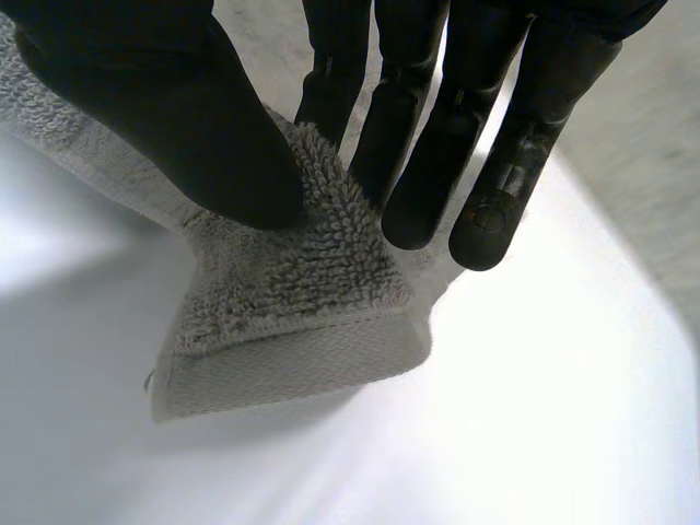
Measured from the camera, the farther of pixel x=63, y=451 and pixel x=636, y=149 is pixel x=636, y=149.
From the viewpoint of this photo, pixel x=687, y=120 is 51 centimeters away.
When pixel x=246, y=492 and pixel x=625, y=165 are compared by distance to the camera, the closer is pixel x=246, y=492.
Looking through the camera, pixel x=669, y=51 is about 50 centimeters away.
